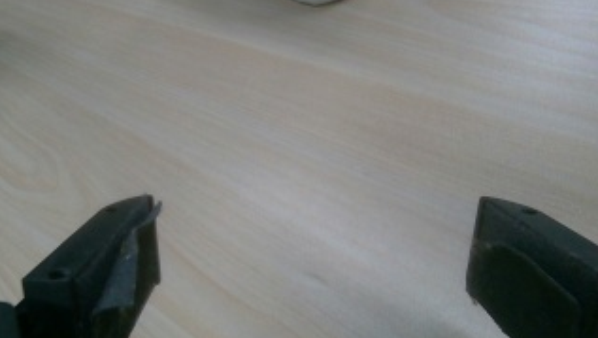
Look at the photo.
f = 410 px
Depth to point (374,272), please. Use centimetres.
14.5 cm
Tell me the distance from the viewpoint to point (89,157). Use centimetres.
21.6 cm
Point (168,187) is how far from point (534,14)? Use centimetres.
18.9 cm
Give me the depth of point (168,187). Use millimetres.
190 mm
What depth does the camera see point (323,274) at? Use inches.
5.8 in
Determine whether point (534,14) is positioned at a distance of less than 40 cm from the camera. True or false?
true
